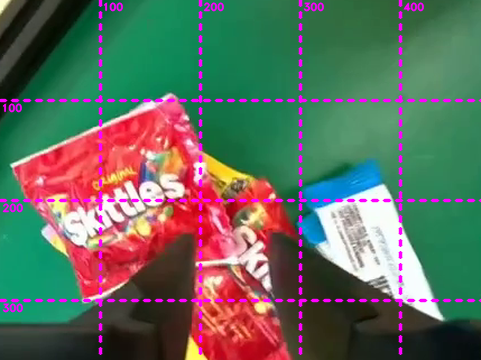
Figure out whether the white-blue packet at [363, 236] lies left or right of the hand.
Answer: right
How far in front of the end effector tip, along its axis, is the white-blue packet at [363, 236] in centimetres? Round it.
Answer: 4
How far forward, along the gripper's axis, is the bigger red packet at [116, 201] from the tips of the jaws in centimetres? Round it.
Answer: 4
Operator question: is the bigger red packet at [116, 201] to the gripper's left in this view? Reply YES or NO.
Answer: YES
